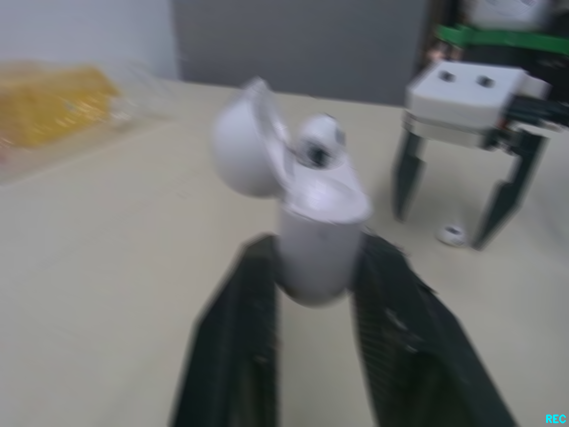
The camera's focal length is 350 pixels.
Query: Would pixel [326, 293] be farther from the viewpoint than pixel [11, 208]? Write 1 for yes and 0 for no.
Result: 0
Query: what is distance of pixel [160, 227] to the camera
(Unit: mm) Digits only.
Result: 282
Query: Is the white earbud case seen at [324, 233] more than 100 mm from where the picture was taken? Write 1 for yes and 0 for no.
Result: 0
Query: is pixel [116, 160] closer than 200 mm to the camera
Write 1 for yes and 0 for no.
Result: 0
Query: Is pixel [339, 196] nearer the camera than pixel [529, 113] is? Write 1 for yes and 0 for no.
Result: 1
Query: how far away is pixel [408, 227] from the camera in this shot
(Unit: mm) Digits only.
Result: 271
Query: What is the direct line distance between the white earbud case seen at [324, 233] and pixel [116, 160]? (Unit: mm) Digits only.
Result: 391
